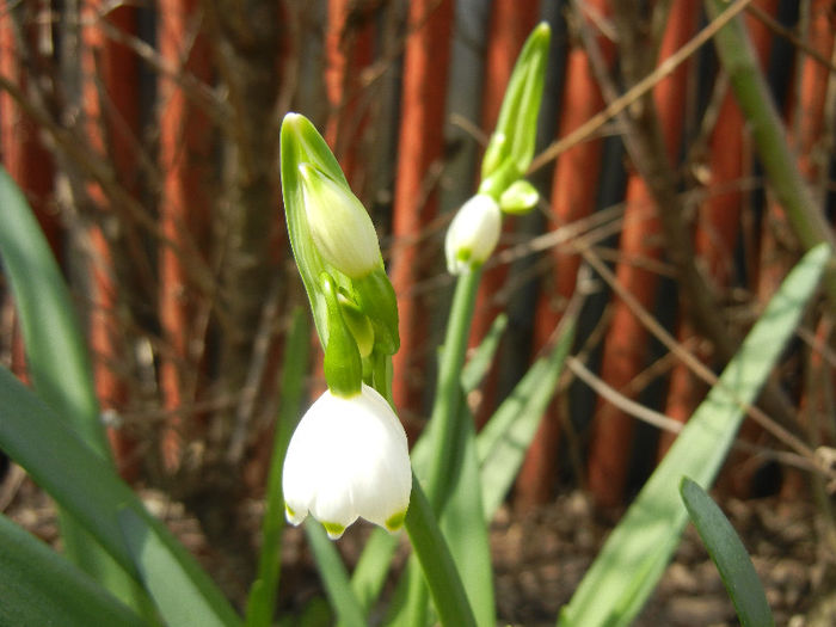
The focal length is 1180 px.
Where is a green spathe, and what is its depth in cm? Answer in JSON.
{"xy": [336, 247], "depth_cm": 13.3}
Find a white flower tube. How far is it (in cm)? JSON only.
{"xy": [348, 463], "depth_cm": 13.2}
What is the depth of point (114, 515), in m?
0.176
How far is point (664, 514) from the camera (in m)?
0.200
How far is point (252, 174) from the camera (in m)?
0.279
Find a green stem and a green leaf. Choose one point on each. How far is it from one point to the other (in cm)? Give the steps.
Green stem: pixel (450, 388), depth ≈ 18.0 cm
Green leaf: pixel (469, 527), depth ≈ 19.1 cm
Difference across the image ≈ 2.3 cm
Depth difference = 19.1 - 18.0 = 1.1 cm
Distance = √(difference across the image² + depth difference²) = √(2.3² + 1.1²) = 2.5 cm
